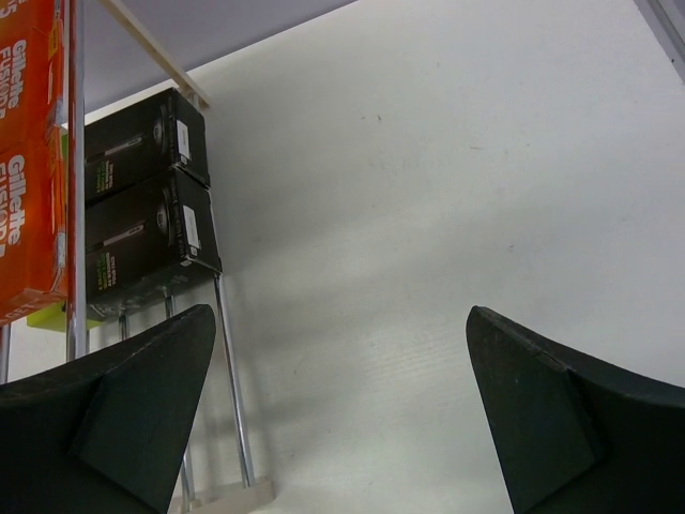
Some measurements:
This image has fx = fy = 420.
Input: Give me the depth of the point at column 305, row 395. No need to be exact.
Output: Roughly 37 centimeters
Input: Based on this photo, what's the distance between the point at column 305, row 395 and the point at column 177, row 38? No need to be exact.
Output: Roughly 44 centimeters
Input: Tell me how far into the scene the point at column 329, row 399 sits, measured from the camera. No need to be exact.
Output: Roughly 36 centimeters
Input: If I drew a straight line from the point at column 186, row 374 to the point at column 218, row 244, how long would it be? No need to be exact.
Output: Roughly 34 centimeters
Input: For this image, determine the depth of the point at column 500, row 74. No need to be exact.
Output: Roughly 41 centimeters
